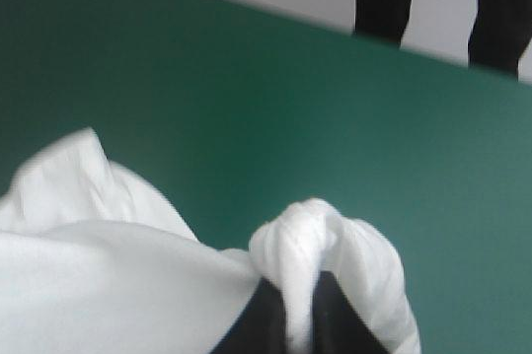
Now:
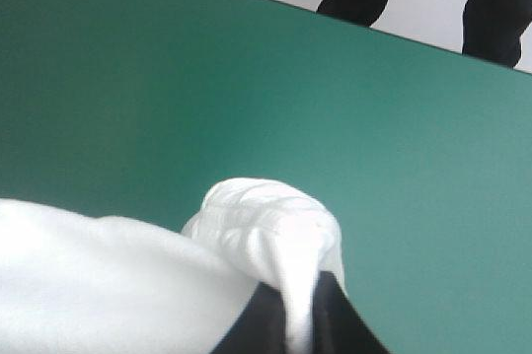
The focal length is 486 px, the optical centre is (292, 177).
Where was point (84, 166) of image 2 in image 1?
[221, 141]
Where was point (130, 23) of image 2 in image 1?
[241, 60]
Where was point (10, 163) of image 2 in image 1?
[177, 140]
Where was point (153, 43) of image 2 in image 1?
[256, 72]
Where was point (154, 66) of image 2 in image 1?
[258, 85]
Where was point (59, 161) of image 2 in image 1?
[206, 138]
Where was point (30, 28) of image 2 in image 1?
[179, 64]
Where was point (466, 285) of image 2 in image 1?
[455, 204]
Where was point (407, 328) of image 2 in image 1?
[420, 227]
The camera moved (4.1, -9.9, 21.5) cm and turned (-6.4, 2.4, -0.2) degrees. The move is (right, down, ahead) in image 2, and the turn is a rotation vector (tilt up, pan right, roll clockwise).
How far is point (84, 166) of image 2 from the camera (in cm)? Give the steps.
In image 1: (221, 141)
Lens distortion: small
With the camera's turn undone = (221, 141) rotated by (6.4, -2.4, 0.2) degrees = (199, 85)
Shift in x = 199 - 84 = 115 px
Pixels from centre = 199 - 292 = -93 px
Depth = (focal length × move right - pixels from centre × move ahead) / shift = (486 × 4.1 - (-93) × 21.5) / 115 = (1992.6 - (-1999.5)) / 115 = 3992.1 / 115 = 34.7 cm
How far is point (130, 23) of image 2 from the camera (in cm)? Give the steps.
In image 1: (241, 60)
Lens distortion: small
With the camera's turn undone = (241, 60) rotated by (6.4, -2.4, 0.2) degrees = (219, 0)
Shift in x = 219 - 130 = 89 px
Pixels from centre = 219 - 292 = -73 px
Depth = (focal length × move right - pixels from centre × move ahead) / shift = (486 × 4.1 - (-73) × 21.5) / 89 = (1992.6 - (-1569.5)) / 89 = 3562.1 / 89 = 40.0 cm
